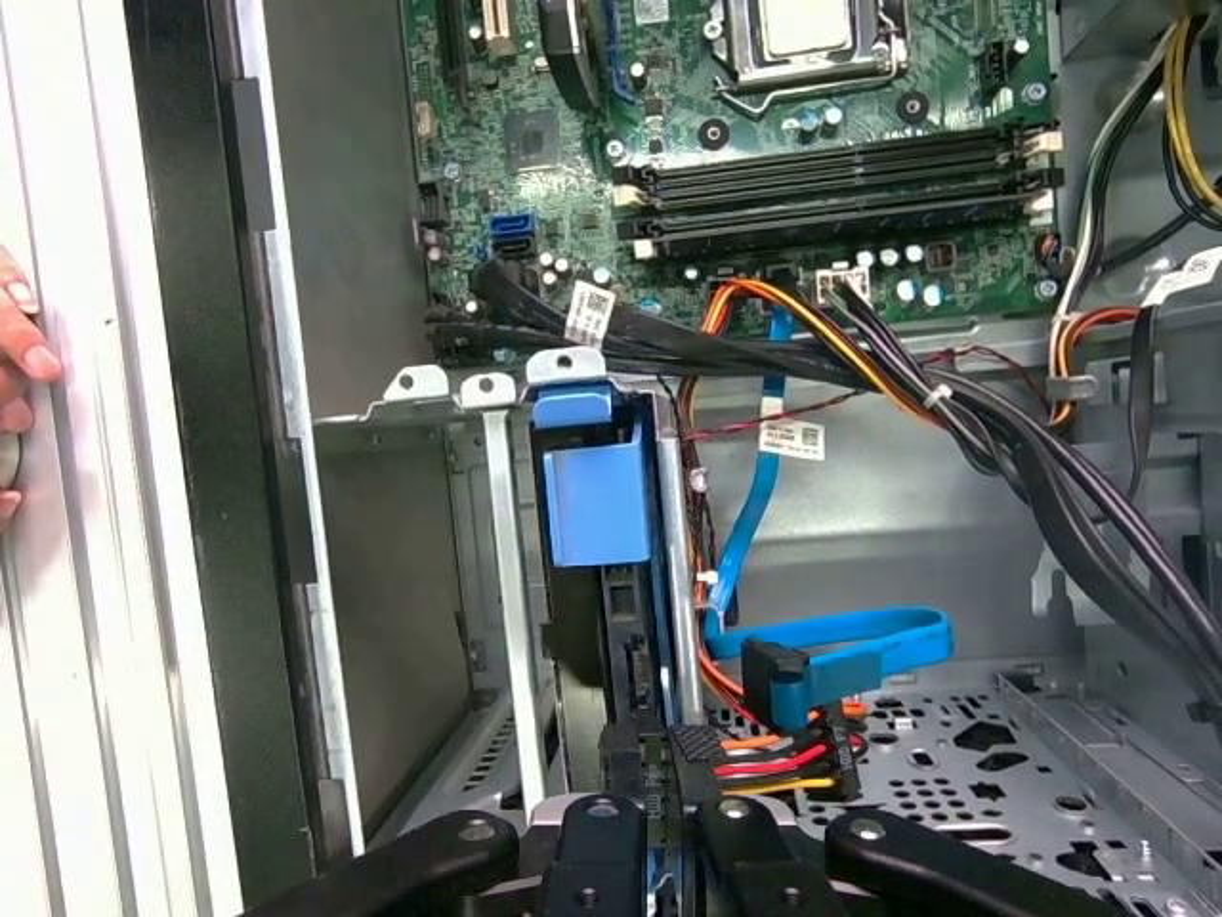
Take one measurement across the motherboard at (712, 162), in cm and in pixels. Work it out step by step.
Physical size ≈ 24.2 cm
Opposite edges: (419, 162), (1056, 162)
Size in the image = 1056 − 419 = 637 px
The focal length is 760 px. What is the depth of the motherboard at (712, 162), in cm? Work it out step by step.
Distance = focal length × physical size ÷ size in the image = 760 × 24.2 ÷ 637 = 28.9 cm
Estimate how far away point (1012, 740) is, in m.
0.264
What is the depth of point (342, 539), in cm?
21.9
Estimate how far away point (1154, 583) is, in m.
0.233
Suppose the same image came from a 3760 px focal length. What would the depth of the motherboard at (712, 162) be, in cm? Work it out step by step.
Distance = focal length × physical size ÷ size in the image = 3760 × 24.2 ÷ 637 = 142.8 cm
